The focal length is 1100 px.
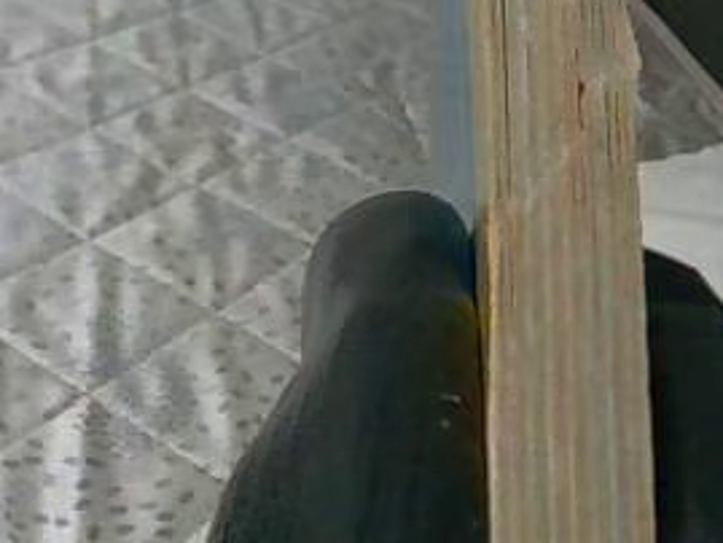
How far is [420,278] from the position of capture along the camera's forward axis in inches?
3.09

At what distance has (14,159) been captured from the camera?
0.717 metres

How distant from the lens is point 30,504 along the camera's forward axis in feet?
1.701

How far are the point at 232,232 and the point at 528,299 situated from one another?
0.644 metres

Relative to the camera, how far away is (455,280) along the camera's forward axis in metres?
0.078

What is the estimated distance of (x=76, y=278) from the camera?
642 millimetres

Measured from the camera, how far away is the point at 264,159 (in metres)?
0.772

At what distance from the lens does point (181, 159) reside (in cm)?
75.3

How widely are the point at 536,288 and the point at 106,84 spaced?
0.785m

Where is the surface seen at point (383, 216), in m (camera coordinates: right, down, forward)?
(0.002, -0.005, 0.092)

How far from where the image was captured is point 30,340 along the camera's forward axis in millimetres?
598

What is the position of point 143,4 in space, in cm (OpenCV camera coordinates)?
(-18.4, -22.7, 92.2)

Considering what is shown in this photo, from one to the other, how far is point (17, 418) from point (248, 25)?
473mm

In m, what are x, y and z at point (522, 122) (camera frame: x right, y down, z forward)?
(0.010, -0.009, 0.068)

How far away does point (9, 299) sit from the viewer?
618 mm
